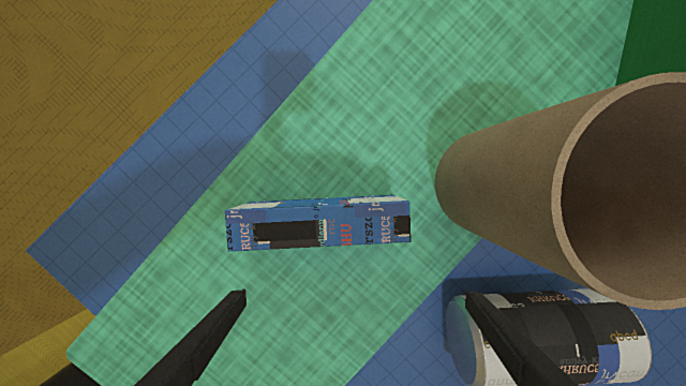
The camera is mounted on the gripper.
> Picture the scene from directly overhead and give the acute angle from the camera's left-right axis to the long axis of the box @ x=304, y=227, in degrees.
3°
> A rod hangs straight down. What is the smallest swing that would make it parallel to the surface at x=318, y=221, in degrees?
90°
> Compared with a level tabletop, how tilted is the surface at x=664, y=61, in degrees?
90°
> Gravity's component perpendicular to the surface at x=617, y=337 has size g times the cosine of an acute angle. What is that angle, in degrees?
25°
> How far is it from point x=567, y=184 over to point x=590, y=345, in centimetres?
11 centimetres
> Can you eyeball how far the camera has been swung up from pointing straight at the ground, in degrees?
4°
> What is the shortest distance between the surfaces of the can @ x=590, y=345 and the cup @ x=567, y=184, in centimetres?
4 centimetres
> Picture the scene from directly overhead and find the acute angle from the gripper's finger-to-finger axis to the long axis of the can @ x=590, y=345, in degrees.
2°
